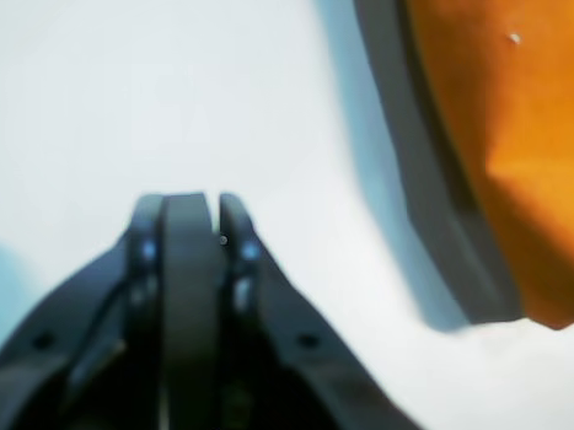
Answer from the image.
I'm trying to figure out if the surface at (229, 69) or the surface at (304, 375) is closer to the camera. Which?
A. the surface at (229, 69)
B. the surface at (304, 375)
B
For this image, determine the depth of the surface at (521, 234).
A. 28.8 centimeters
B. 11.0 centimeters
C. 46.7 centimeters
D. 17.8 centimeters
D
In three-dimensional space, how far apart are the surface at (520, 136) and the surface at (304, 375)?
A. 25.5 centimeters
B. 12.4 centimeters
B
